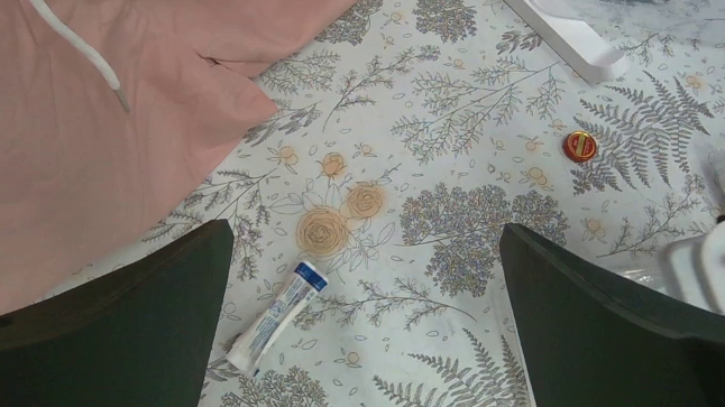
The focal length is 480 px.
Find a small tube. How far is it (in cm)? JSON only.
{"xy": [304, 284], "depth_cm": 34.4}
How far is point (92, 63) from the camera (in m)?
0.24
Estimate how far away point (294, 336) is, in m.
0.34
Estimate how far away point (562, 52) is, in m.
0.43
